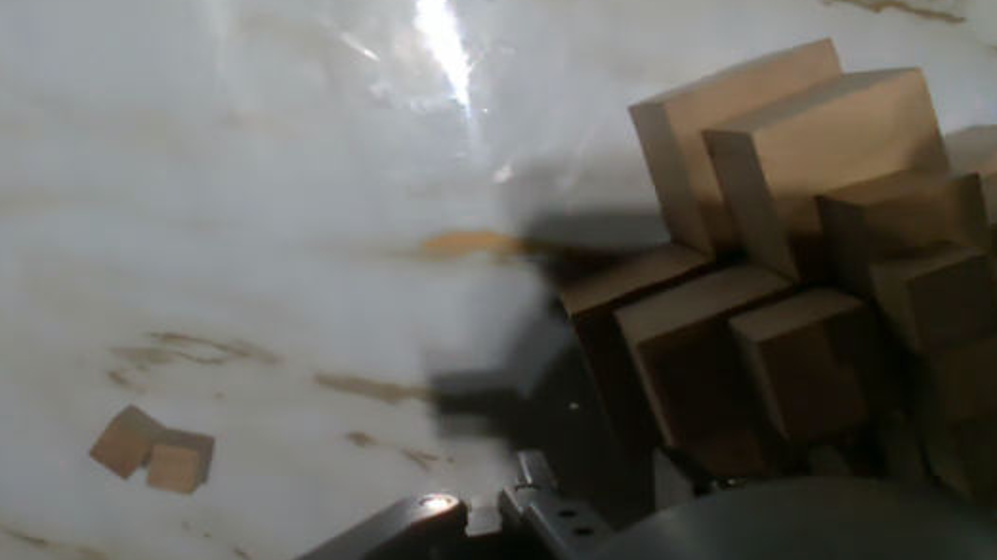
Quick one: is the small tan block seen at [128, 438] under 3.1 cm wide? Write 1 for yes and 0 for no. 1
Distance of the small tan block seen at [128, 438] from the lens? Approx. 36.0 cm.
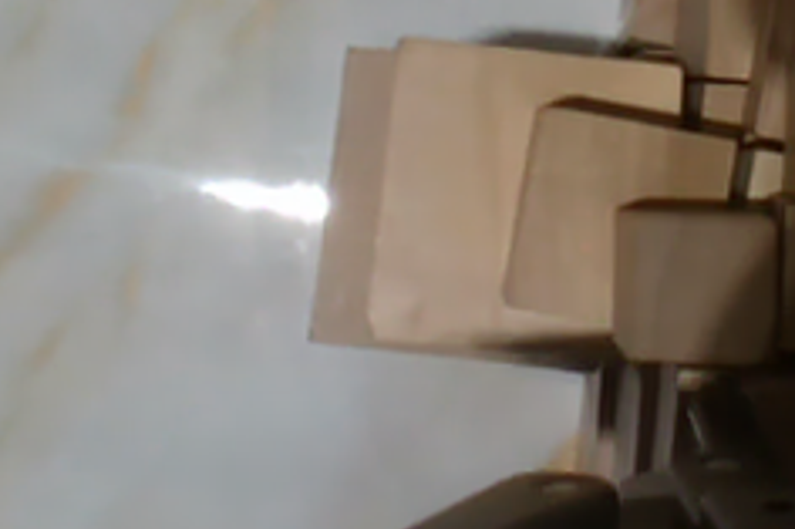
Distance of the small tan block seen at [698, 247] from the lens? Approx. 20.2 cm.
